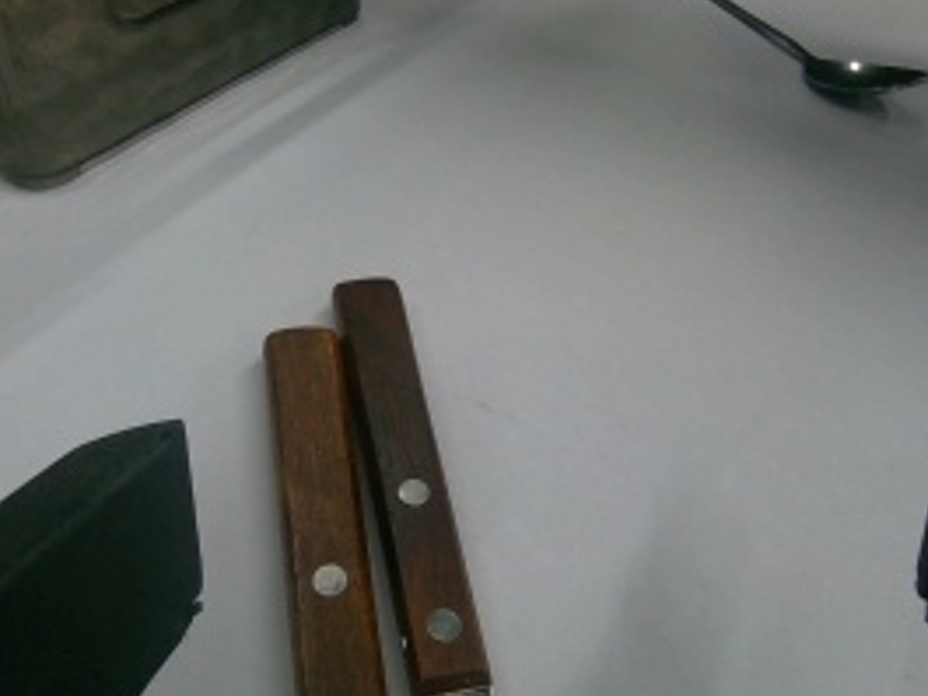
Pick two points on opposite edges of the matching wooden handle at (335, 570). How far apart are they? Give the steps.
Actual size ≈ 1.3 cm
Edges: (293, 576), (370, 566)
Size in the image = √((370 − 293)² + (576 − 566)²) = 78 px
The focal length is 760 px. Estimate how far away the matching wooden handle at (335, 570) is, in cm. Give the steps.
Distance from the camera = focal length × actual size / size in the image = 760 × 1.3 / 78 = 12.7 cm
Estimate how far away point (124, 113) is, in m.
0.21
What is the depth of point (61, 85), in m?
0.19
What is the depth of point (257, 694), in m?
0.12
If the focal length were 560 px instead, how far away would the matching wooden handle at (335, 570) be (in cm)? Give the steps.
Distance from the camera = focal length × actual size / size in the image = 560 × 1.3 / 78 = 9.3 cm
